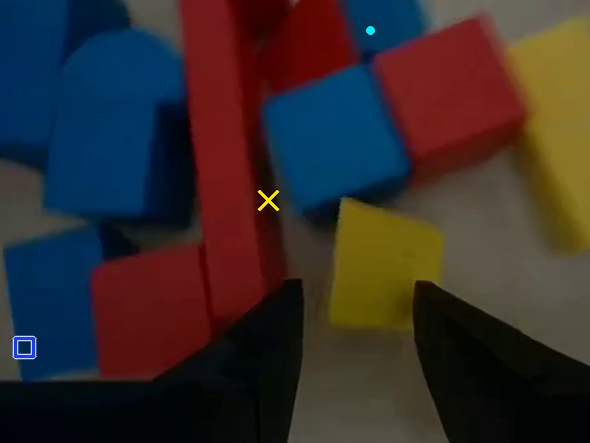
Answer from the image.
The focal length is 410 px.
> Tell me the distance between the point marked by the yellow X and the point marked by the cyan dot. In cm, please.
My estimate is 6.0cm.
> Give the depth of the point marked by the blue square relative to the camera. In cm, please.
Looks like 11.8cm.
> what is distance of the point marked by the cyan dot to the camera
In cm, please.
Looks like 12.2cm.
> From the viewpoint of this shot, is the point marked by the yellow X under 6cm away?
no
